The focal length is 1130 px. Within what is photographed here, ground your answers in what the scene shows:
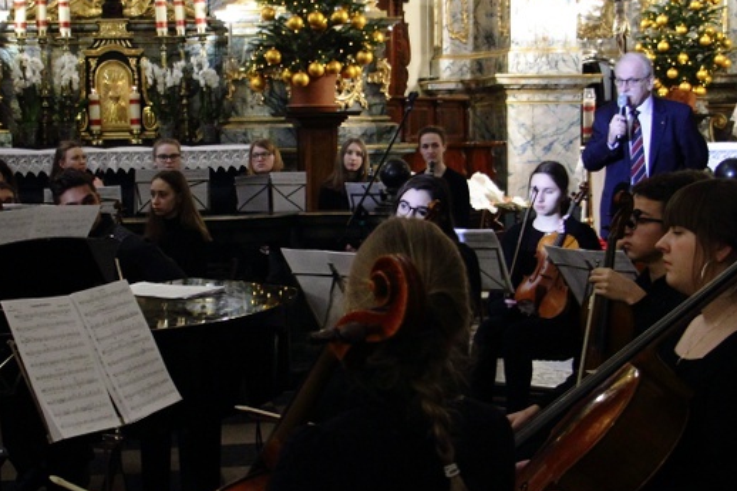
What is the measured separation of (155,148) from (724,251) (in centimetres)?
609

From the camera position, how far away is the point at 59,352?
2.88 metres

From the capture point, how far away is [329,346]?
6.15 feet

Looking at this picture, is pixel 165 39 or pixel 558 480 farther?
pixel 165 39

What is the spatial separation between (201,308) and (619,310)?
1561 millimetres

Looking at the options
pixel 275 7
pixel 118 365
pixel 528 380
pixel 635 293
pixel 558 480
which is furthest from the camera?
pixel 275 7

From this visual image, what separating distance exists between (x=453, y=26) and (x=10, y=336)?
13.7m

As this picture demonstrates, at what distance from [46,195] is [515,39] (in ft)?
23.8

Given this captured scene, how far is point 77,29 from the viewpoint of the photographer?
38.7ft

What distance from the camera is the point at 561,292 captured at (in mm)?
5186

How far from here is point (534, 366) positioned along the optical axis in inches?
288

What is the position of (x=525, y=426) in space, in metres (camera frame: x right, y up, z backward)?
(0.36, -0.42, -2.64)

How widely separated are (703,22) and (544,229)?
10254 mm

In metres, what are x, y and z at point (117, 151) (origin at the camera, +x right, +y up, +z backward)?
(-2.44, 0.91, -10.87)

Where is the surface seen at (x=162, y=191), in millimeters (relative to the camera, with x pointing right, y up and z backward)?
(-1169, 308, -6382)

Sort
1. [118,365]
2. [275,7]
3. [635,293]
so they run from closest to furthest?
[118,365], [635,293], [275,7]

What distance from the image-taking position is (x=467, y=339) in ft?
6.68

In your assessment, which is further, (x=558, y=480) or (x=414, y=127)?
(x=414, y=127)

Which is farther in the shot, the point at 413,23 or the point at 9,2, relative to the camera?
the point at 413,23

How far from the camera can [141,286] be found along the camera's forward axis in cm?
475

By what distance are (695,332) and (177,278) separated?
3023mm

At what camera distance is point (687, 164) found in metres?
6.37

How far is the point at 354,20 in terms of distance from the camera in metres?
9.90
